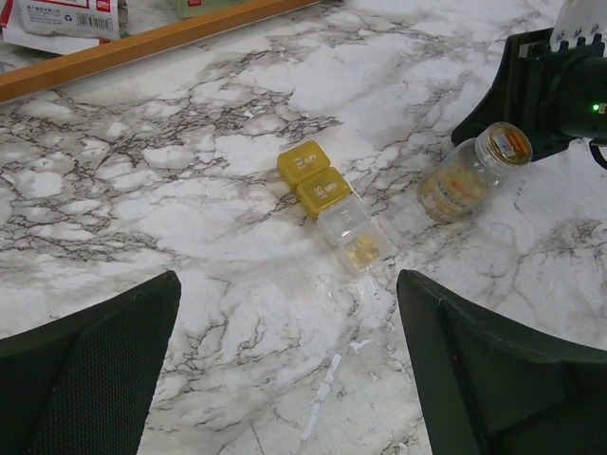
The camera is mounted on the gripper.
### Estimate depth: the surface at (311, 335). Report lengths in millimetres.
281 millimetres

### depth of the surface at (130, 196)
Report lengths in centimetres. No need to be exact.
28 centimetres

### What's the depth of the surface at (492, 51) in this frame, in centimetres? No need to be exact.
47 centimetres

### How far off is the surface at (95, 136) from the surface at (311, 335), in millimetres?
232 millimetres

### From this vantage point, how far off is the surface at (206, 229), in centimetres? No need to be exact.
29 centimetres

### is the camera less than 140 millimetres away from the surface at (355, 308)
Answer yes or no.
no

